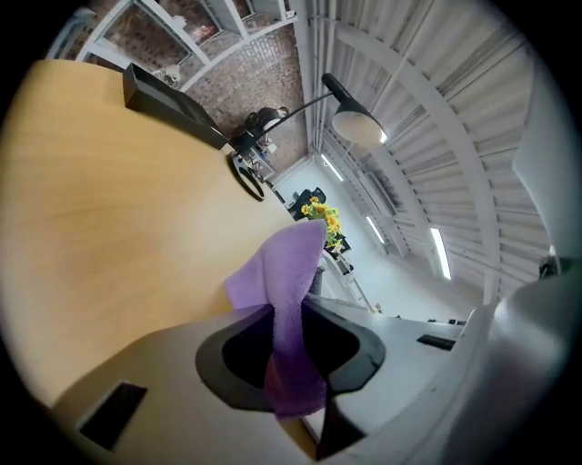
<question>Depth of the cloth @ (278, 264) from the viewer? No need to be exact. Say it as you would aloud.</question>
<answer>Ten centimetres</answer>
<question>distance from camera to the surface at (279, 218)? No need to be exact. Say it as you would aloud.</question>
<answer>Forty-nine centimetres</answer>
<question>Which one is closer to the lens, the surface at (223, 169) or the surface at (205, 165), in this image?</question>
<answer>The surface at (205, 165)</answer>
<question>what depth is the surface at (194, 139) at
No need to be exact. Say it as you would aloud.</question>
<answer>Twenty-five centimetres</answer>
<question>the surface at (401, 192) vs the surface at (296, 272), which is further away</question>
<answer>The surface at (401, 192)</answer>
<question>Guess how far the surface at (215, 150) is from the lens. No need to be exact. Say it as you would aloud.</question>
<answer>Thirty-three centimetres</answer>
